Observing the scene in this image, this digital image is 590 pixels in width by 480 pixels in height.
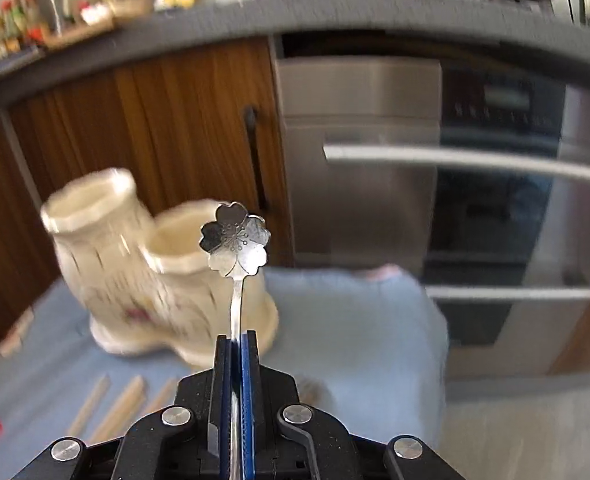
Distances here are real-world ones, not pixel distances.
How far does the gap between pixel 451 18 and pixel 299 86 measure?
7.98 inches

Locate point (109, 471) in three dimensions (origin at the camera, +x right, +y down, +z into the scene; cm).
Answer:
(-3.9, 5.1, 5.8)

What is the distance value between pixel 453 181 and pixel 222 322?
360mm

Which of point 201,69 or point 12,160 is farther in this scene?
point 12,160

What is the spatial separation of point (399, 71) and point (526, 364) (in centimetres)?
65.6

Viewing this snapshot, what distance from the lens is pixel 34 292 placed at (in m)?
0.539

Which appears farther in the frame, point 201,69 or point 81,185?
point 201,69

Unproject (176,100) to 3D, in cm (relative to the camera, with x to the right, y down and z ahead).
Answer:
(-15.0, -18.6, 42.5)

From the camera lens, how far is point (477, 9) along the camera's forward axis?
294 millimetres

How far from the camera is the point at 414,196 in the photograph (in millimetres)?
466

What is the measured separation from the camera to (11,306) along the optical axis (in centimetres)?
47.7

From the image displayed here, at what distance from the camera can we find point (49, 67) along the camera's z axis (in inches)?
14.65

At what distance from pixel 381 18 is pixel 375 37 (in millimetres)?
68

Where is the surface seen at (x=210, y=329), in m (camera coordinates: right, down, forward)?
(-0.061, 0.065, 0.247)

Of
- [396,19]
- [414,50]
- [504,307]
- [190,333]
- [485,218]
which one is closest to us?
[190,333]

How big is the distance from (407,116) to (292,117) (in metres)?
0.143

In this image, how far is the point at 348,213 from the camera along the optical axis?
49.5 centimetres

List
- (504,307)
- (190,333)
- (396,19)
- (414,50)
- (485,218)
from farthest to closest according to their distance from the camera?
1. (504,307)
2. (485,218)
3. (414,50)
4. (396,19)
5. (190,333)

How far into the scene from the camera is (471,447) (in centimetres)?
64.2

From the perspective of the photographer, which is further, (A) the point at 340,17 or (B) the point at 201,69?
(B) the point at 201,69

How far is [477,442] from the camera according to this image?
25.56 inches

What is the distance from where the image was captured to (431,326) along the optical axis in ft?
1.055

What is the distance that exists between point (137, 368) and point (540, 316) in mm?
670
